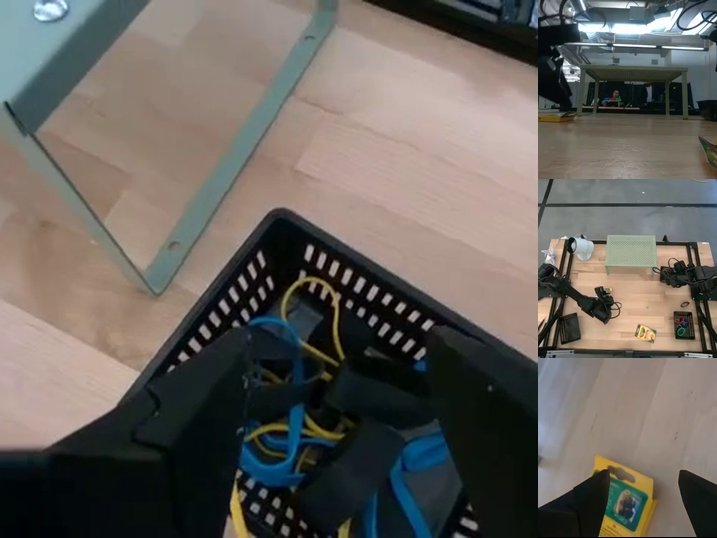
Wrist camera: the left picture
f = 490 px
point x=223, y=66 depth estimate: 0.317m
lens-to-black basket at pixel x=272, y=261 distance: 0.231m
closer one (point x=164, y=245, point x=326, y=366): point x=326, y=366
